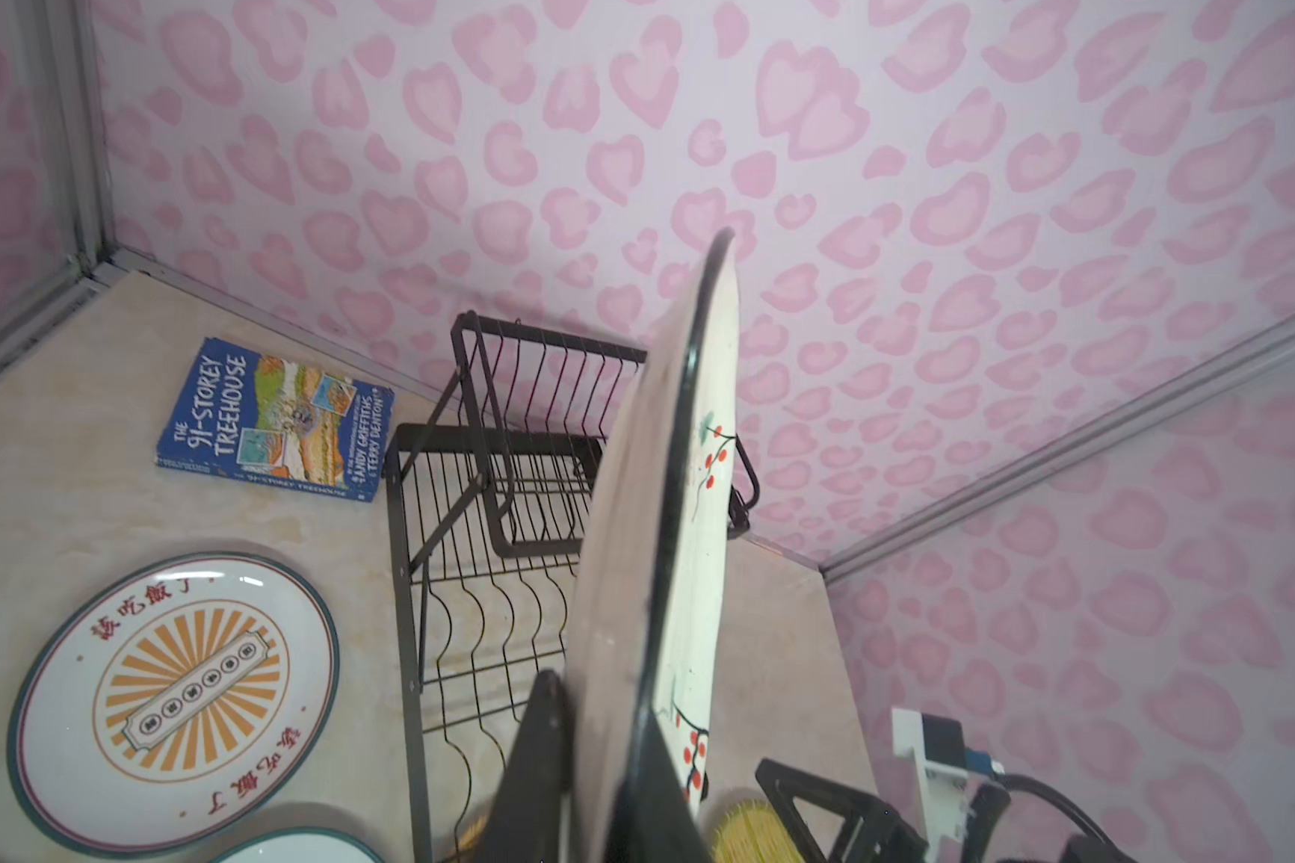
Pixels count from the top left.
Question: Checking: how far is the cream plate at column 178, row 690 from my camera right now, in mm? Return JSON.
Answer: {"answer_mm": 396}

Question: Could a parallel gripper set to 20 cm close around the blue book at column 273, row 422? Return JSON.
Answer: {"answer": true}

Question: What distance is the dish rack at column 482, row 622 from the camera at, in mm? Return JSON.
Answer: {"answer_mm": 553}

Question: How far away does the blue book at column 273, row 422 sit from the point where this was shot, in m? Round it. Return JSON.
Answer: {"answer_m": 0.53}

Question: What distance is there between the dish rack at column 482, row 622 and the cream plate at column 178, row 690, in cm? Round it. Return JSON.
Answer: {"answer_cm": 26}

